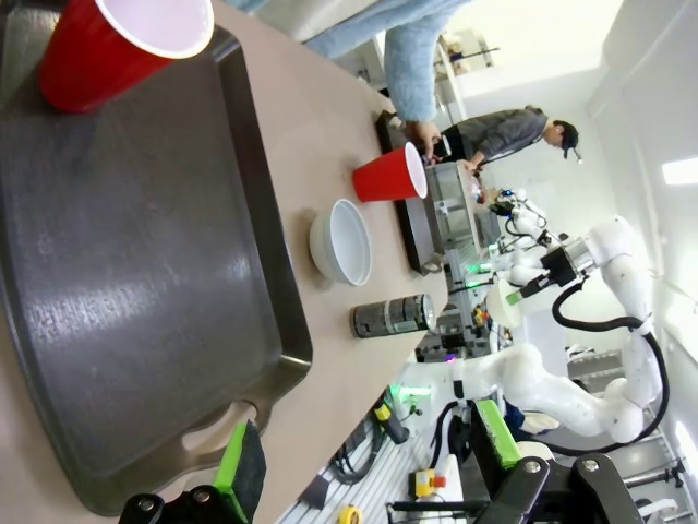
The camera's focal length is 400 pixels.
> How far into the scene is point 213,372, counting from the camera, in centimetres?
about 33 cm
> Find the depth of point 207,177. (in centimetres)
about 36 cm
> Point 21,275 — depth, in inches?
about 8 in
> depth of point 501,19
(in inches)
about 109 in
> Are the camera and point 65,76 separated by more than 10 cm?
yes
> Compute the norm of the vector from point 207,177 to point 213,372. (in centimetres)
about 19 cm
